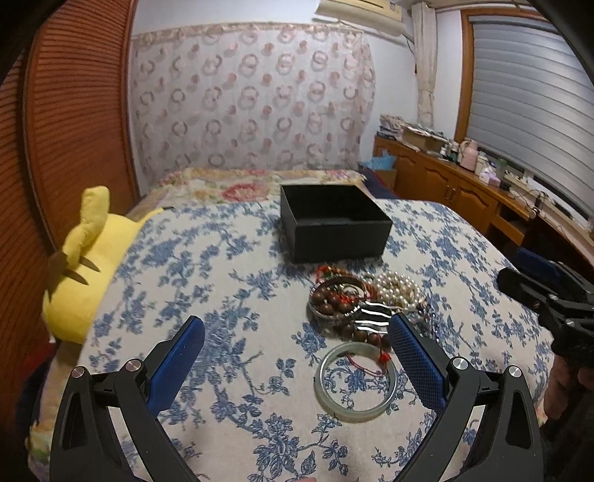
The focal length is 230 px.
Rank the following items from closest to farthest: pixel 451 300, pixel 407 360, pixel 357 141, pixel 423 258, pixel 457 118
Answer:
pixel 407 360 → pixel 451 300 → pixel 423 258 → pixel 457 118 → pixel 357 141

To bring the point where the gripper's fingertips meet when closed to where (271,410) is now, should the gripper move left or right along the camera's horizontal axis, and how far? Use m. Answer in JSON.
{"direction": "left", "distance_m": 0.019}

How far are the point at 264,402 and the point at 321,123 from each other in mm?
2239

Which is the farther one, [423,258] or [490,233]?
[490,233]

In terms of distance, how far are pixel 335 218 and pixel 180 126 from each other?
2002 millimetres

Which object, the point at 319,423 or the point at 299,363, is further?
the point at 299,363

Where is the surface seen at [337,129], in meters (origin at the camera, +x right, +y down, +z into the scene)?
(0.398, -1.199, 1.974)

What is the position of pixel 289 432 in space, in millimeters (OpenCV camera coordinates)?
(-5, 133, 129)

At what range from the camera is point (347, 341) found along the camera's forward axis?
19.8cm

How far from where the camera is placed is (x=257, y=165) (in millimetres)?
2059

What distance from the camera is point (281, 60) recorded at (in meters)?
1.49

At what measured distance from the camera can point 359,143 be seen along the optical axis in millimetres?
2096

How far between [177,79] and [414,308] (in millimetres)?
2280

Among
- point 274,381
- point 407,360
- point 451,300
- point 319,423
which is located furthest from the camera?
point 451,300

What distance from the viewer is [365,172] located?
1.56 metres

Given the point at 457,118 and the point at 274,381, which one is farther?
the point at 457,118

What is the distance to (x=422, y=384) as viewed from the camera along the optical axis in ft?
0.22

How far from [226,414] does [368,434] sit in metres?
0.11

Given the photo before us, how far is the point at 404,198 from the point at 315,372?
195.1cm

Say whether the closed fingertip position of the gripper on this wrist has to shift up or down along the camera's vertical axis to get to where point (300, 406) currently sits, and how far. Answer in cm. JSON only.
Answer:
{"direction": "down", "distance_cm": 8.5}

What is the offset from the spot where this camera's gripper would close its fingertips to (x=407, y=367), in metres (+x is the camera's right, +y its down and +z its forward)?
(0.049, 0.016, -0.047)

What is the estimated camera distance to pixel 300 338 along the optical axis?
0.656 ft

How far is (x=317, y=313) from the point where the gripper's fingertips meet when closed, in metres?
0.08

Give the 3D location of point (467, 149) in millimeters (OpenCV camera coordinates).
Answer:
(1293, -778, 1233)

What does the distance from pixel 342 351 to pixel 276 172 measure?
1.37 m

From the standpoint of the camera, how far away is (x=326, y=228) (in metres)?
0.26

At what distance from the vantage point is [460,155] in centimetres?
137.9
